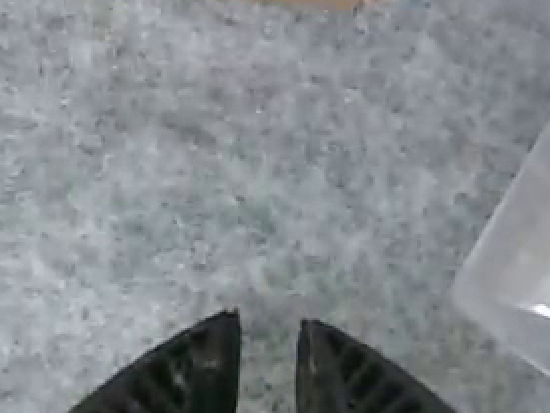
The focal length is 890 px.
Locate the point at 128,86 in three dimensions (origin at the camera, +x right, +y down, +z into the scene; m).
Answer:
(-0.025, -0.021, 0.156)

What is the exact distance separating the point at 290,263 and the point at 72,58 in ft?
0.168

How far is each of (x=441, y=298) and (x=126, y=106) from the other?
0.210ft

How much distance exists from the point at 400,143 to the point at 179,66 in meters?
0.041

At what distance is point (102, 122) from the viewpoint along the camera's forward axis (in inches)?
6.11

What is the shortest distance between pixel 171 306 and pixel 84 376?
0.018 metres

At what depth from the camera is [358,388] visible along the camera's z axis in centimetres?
11.9

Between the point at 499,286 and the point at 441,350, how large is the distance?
15mm

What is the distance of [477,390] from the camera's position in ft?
0.500

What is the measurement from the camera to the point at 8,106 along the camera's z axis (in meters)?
0.155

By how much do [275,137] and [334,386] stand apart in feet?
0.173

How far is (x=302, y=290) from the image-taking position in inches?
6.04

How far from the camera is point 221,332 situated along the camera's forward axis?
0.421 feet

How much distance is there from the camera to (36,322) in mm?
150

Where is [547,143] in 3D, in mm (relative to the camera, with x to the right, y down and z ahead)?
(48, -11, 155)

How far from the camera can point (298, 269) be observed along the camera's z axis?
15.4 cm

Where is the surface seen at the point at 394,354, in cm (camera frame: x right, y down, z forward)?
(2.1, 2.6, 15.3)

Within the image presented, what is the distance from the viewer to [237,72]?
0.157 meters
